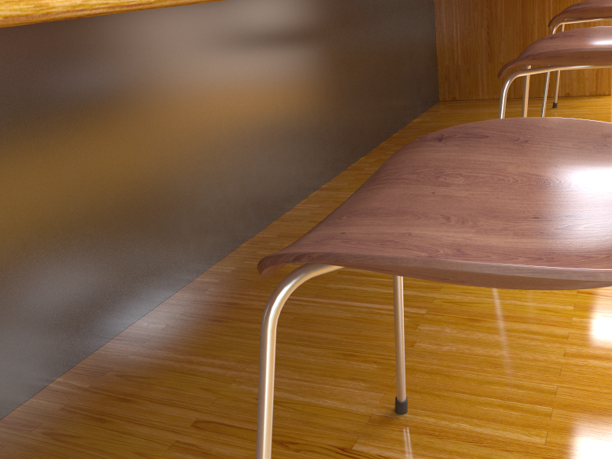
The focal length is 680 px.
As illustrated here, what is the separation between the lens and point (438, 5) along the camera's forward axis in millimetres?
2964

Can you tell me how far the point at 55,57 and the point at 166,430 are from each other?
606 mm

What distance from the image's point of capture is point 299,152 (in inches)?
73.5

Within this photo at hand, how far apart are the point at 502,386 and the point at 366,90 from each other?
59.3 inches

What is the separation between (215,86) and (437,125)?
134cm

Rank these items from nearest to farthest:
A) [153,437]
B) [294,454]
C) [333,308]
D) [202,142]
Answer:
1. [294,454]
2. [153,437]
3. [333,308]
4. [202,142]

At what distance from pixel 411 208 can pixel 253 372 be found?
0.57m

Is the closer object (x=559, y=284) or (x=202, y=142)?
(x=559, y=284)

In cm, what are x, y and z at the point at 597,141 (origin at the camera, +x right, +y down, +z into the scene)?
(28, -9, 66)

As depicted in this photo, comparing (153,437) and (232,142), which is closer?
(153,437)

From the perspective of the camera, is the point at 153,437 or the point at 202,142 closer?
the point at 153,437

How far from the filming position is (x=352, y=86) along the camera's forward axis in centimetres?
218

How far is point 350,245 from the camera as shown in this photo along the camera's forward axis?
501 millimetres

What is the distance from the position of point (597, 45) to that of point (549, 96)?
1.51 meters

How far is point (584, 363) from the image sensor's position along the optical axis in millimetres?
987

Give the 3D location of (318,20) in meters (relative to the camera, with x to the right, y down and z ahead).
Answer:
(0.04, -0.60, 1.93)

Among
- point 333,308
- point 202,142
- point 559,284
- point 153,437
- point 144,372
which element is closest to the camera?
point 559,284

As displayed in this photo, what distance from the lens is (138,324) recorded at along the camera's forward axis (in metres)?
1.28

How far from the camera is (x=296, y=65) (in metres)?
1.82

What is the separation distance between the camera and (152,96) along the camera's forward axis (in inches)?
51.1

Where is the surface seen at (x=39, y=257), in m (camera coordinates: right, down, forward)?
(-0.42, 0.04, 1.07)

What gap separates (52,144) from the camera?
3.56 feet

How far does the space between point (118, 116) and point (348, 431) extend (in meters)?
0.69
